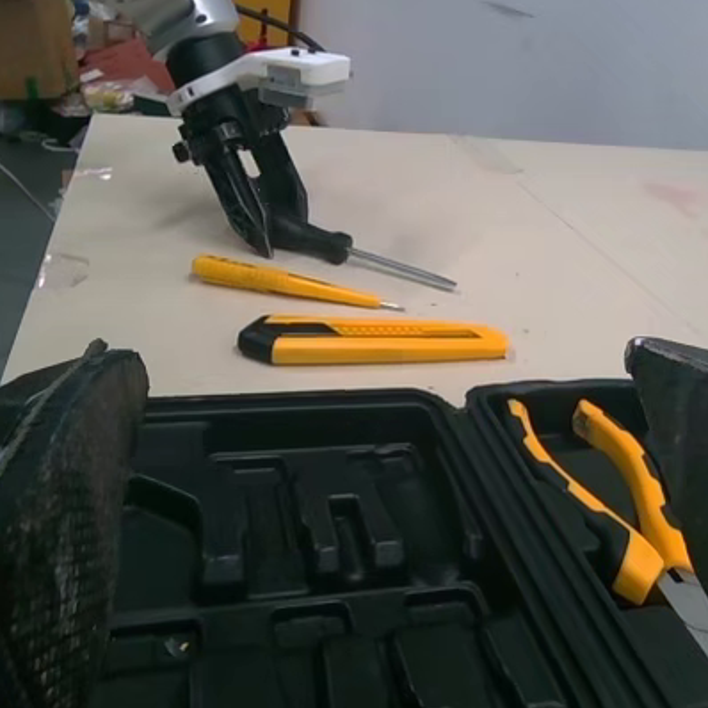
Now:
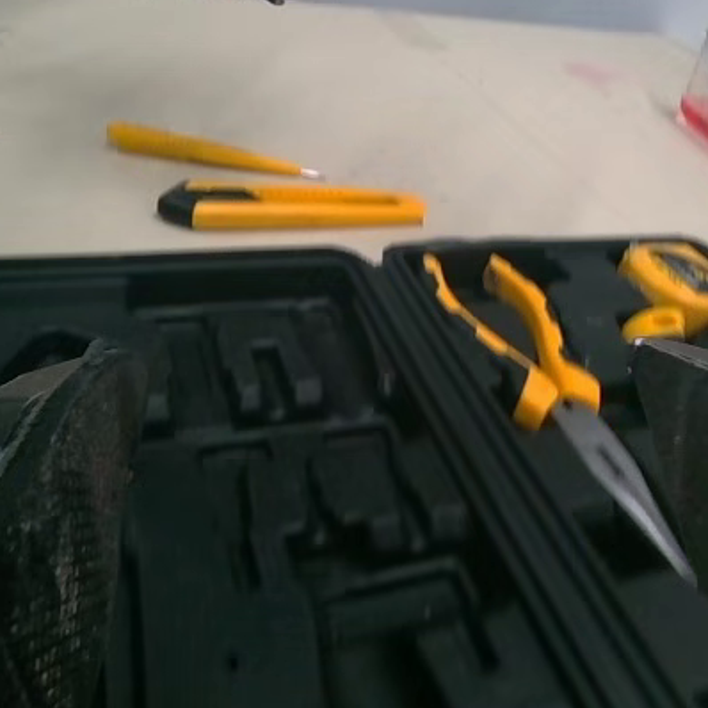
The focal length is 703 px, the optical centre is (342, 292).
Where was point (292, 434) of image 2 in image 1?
[371, 601]
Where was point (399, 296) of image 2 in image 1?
[483, 442]
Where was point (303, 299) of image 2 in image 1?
[383, 444]
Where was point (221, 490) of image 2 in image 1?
[295, 665]
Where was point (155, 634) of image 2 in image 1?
out of view
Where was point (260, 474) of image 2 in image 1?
[337, 650]
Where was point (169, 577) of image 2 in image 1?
out of view
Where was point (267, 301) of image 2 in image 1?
[346, 445]
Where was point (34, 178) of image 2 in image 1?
[122, 311]
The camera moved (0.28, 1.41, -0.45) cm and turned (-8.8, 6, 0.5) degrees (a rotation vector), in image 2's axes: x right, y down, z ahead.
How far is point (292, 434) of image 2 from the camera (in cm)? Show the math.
Match in image 1: (371, 601)
Lens distortion: small
Without the rotation = (371, 601) rotated by (8.8, -6, -0.5) degrees = (300, 480)
Shift in y = 480 - 434 = 46 px
Pixels from centre = 480 - 292 = 188 px
Depth = (focal length · move down - pixels from centre · move ahead) / shift = (703 · 1.41 - 188 · (-0.45)) / 46 = (991.23 - (-84.6)) / 46 = 1075.83 / 46 = 23.4 cm
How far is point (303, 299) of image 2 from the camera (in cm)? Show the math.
Match in image 1: (383, 444)
Lens distortion: small
Without the rotation = (383, 444) rotated by (8.8, -6, -0.5) degrees = (310, 334)
Shift in y = 334 - 299 = 35 px
Pixels from centre = 334 - 292 = 42 px
Depth = (focal length · move down - pixels from centre · move ahead) / shift = (703 · 1.41 - 42 · (-0.45)) / 35 = (991.23 - (-18.9)) / 35 = 1010.13 / 35 = 28.9 cm
